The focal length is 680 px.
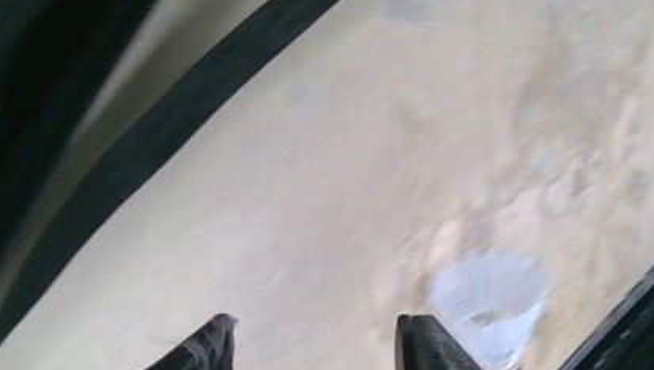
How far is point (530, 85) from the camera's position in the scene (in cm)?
40.3

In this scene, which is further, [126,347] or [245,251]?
[245,251]

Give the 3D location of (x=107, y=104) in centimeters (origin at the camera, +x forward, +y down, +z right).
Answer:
(27.1, -3.1, -8.5)

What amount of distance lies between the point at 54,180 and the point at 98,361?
7.7cm

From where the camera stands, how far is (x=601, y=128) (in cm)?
43.9

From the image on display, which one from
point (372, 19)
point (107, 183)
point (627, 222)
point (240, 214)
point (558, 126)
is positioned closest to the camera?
point (107, 183)

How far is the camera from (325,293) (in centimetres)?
32.8

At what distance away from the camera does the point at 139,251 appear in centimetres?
28.1

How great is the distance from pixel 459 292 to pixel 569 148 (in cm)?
12.8

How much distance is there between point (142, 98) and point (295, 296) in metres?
0.113

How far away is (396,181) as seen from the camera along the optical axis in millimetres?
350

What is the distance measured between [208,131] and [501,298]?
0.192 meters

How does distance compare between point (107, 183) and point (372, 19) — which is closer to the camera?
point (107, 183)

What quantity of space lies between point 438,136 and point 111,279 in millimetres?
185

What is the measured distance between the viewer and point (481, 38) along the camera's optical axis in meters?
0.382

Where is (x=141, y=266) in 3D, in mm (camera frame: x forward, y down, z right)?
(281, 34, -76)

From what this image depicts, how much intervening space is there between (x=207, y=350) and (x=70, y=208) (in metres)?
0.147

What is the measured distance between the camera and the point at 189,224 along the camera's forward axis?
0.292 metres

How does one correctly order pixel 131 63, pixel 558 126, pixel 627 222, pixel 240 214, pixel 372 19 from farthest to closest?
pixel 627 222, pixel 558 126, pixel 372 19, pixel 240 214, pixel 131 63

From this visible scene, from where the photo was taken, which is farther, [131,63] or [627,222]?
[627,222]

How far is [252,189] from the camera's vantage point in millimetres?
308

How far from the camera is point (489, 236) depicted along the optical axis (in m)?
0.386

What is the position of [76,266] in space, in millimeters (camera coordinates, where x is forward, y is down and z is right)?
(268, 32, -97)
